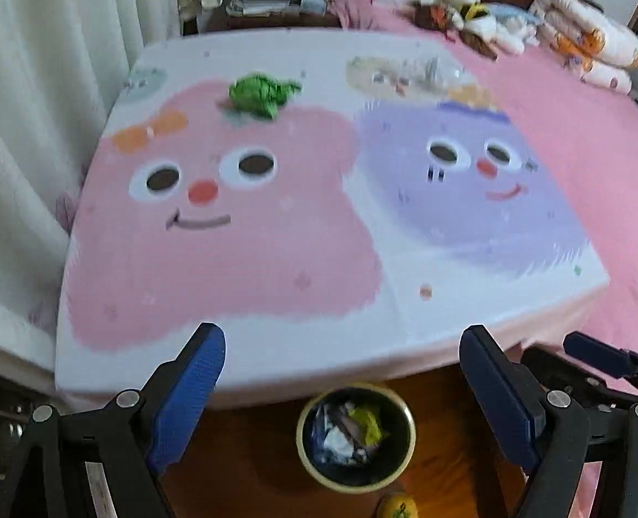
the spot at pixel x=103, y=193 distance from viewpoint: 35.5 cm
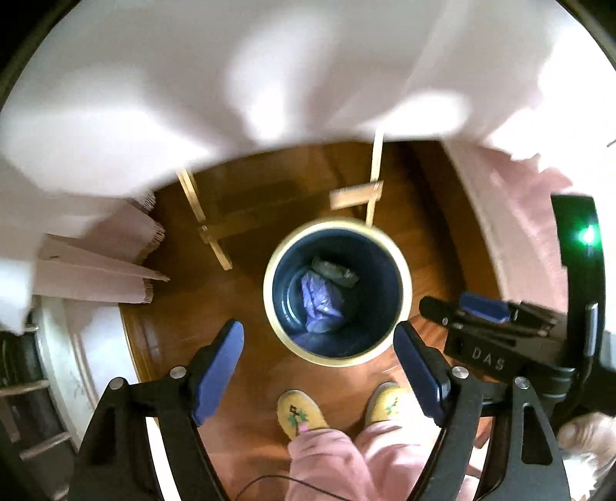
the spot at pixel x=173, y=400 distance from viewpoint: 6.0 cm
